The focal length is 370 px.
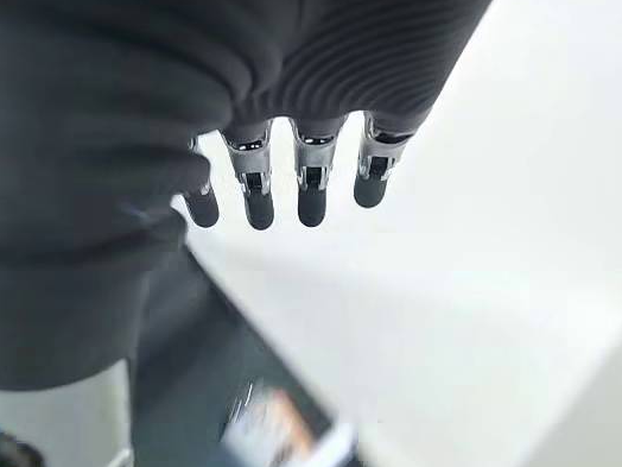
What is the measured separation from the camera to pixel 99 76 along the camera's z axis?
3.8 centimetres

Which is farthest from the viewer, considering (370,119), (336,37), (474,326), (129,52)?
(474,326)

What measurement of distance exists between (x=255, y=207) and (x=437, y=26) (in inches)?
5.20

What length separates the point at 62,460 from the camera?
0.050 m

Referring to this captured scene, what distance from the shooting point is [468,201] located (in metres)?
0.580

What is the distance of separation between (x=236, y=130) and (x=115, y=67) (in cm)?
6.4

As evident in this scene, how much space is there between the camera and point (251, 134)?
10.8cm

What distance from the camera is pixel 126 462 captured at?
59mm

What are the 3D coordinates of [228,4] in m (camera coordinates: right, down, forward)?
(-0.009, -0.024, 0.042)

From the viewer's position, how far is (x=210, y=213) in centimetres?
20.6

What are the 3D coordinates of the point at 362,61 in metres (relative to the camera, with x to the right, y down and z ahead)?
(0.009, -0.032, 0.075)

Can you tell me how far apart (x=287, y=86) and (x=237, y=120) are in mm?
13

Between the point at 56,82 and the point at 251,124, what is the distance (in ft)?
0.188

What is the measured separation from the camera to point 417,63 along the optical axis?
7.7cm

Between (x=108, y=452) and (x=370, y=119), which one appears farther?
(x=370, y=119)

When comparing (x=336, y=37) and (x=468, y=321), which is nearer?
(x=336, y=37)

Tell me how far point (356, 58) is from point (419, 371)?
0.589 metres

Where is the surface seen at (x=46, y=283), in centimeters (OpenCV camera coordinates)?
(-3.2, 0.6, 4.3)

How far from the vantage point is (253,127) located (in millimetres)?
100

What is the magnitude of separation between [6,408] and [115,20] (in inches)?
1.92

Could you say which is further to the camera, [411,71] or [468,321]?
[468,321]

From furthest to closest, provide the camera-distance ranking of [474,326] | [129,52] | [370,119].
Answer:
[474,326] → [370,119] → [129,52]

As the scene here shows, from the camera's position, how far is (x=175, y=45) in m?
0.041
